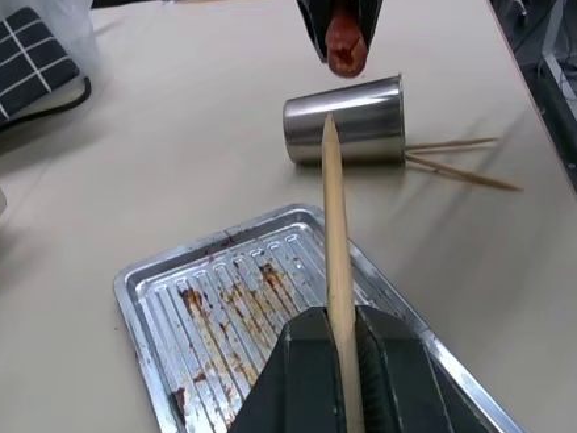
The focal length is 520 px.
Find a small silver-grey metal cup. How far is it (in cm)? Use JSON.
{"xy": [366, 111], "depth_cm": 34.1}
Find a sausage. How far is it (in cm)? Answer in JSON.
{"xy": [346, 42], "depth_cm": 17.6}
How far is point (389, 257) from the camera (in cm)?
30.6
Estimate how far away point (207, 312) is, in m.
0.28
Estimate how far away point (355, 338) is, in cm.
8.8
